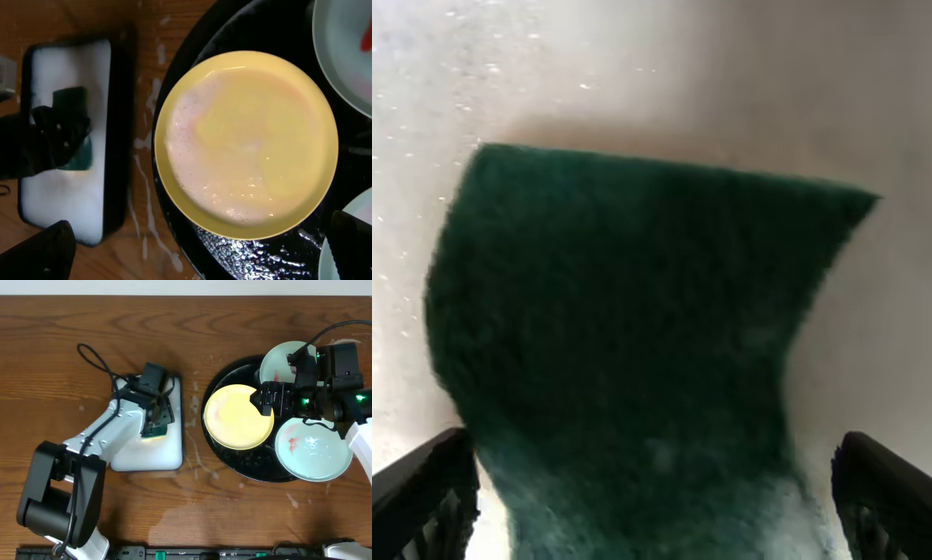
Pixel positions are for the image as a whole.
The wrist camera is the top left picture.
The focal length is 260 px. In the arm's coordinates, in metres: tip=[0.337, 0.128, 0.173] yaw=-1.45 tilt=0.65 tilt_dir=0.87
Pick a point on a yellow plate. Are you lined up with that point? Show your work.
Yellow plate: pixel (248, 144)
Going straight down, the gripper lands at: (277, 184)
Offset right in the image: about -0.029 m
Offset up in the image: about 0.039 m
Image right, in the arm's axes = (cos(yaw), sin(yaw)) = (cos(-1.45), sin(-1.45)) = (0.121, -0.993)
Image up, in the arm's axes = (-sin(yaw), cos(yaw)) = (0.993, 0.121)
Move = offset right * image right + offset up * image up = -0.029 * (0.121, -0.993) + 0.039 * (0.993, 0.121) = (0.035, 0.034) m
Target = tip + move = (0.337, 0.128) + (0.035, 0.034) = (0.372, 0.162) m
Distance to move = sqrt(0.035^2 + 0.034^2) = 0.049 m
Lined up (within 0.02 m)? 0.049 >= 0.02, so no
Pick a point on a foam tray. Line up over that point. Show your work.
Foam tray: pixel (69, 199)
Going straight down, the gripper lands at: (277, 184)
Offset right in the image: about -0.274 m
Offset up in the image: about -0.037 m
Image right, in the arm's axes = (cos(yaw), sin(yaw)) = (cos(-1.45), sin(-1.45)) = (0.121, -0.993)
Image up, in the arm's axes = (-sin(yaw), cos(yaw)) = (0.993, 0.121)
Move = offset right * image right + offset up * image up = -0.274 * (0.121, -0.993) + (-0.037) * (0.993, 0.121) = (-0.070, 0.268) m
Target = tip + move = (0.337, 0.128) + (-0.070, 0.268) = (0.267, 0.396) m
Distance to move = sqrt((-0.070)^2 + 0.268^2) = 0.277 m
Lined up before moving (within 0.02 m)? 0.277 >= 0.02, so no
